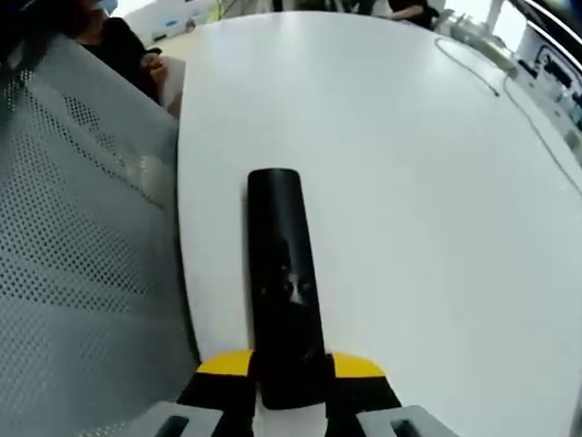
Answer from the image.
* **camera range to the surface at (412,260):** 15 cm
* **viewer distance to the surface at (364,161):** 19 cm
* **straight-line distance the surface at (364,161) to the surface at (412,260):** 9 cm
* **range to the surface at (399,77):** 28 cm
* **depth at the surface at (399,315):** 13 cm
